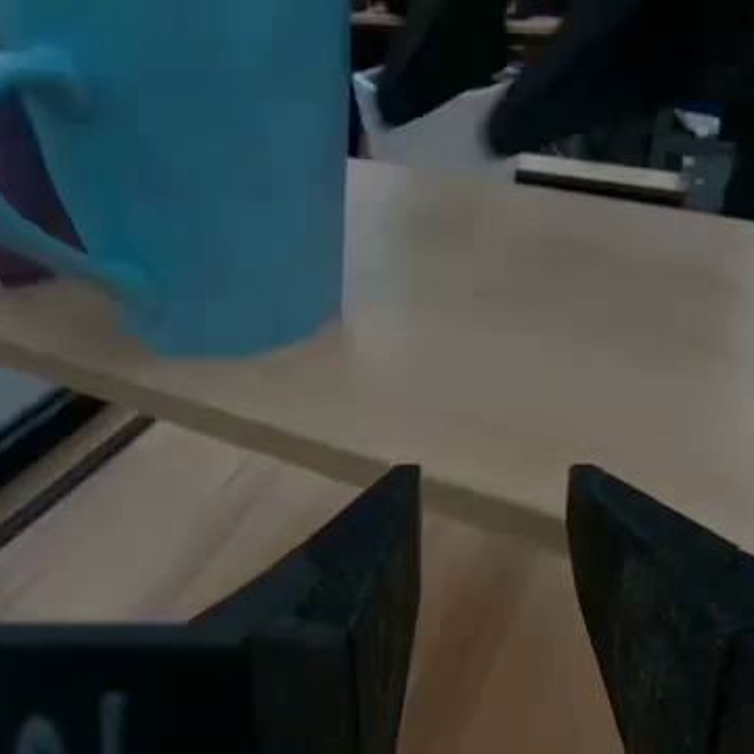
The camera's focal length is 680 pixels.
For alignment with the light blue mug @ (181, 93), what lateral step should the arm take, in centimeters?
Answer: left 7 cm
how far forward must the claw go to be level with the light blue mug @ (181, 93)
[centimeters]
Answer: roughly 6 cm
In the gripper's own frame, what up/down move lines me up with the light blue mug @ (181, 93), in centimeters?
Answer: up 6 cm
